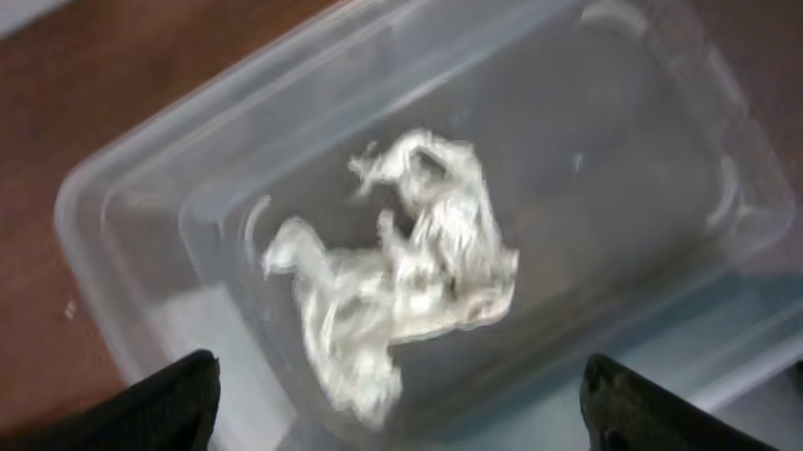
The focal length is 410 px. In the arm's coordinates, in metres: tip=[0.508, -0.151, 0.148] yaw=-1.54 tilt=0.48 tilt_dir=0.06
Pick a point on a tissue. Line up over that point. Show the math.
Tissue: at (407, 274)
Spot straight below the gripper: (402, 302)
Gap right in the image ≈ 0.002 m
Gap up in the image ≈ 0.015 m
Image right, in the arm's axes = (cos(yaw), sin(yaw)) = (cos(-1.54), sin(-1.54)) = (0.031, -1.000)
Image up, in the arm's axes = (-sin(yaw), cos(yaw)) = (1.000, 0.031)
Move = gap right * image right + gap up * image up = 0.002 * (0.031, -1.000) + 0.015 * (1.000, 0.031) = (0.015, -0.002) m
New position = tip + move = (0.508, -0.151) + (0.015, -0.002) = (0.523, -0.153) m
Length of the move = sqrt(0.015^2 + (-0.002)^2) = 0.015 m
Lined up before the move (within 0.02 m)? 0.015 < 0.02, so yes
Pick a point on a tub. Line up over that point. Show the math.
Tub: at (139, 213)
Spot straight below the gripper: (402, 302)
Gap right in the image ≈ -0.152 m
Gap up in the image ≈ 0.048 m
Image right, in the arm's axes = (cos(yaw), sin(yaw)) = (cos(-1.54), sin(-1.54)) = (0.031, -1.000)
Image up, in the arm's axes = (-sin(yaw), cos(yaw)) = (1.000, 0.031)
Move = gap right * image right + gap up * image up = -0.152 * (0.031, -1.000) + 0.048 * (1.000, 0.031) = (0.043, 0.153) m
New position = tip + move = (0.508, -0.151) + (0.043, 0.153) = (0.551, 0.002) m
Length of the move = sqrt(0.043^2 + 0.153^2) = 0.159 m
Lined up before the move (within 0.02 m)? 0.159 >= 0.02, so no
